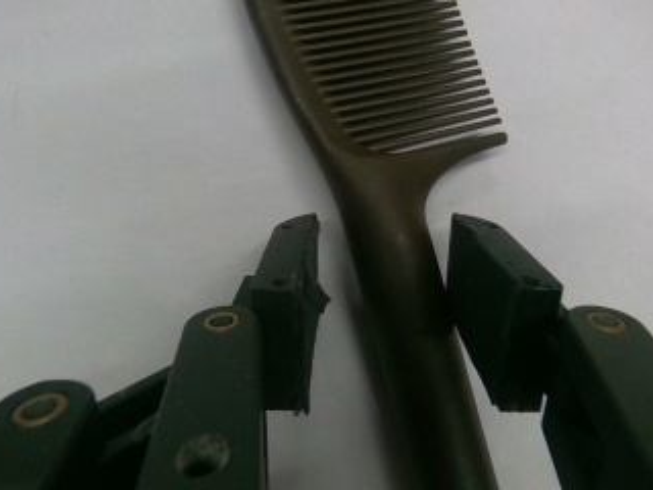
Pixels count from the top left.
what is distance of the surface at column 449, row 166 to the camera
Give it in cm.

9.9 centimetres, roughly.

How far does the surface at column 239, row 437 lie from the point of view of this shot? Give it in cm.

4.8 centimetres.

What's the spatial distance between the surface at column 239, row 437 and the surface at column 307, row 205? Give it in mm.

Estimated: 71 millimetres.

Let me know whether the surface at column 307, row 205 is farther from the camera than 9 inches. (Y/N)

N

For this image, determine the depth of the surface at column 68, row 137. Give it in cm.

I'd say 10.9 centimetres.

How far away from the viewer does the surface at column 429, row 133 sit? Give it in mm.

Close to 98 millimetres.

